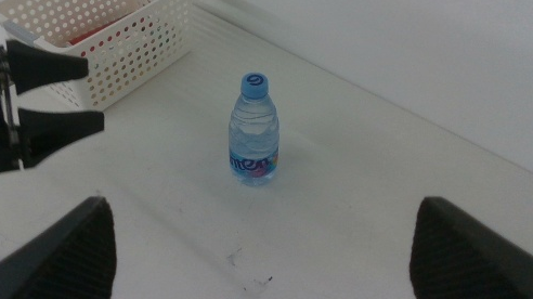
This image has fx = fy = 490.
Does the bottle fit in 0.1 metres of space side to side?
=> yes
how far the blue cap at column 254, row 82 from the bottle at column 254, row 125
In m, please.
=> 0.050
i need the depth for the blue cap
In m, please.
=> 0.548
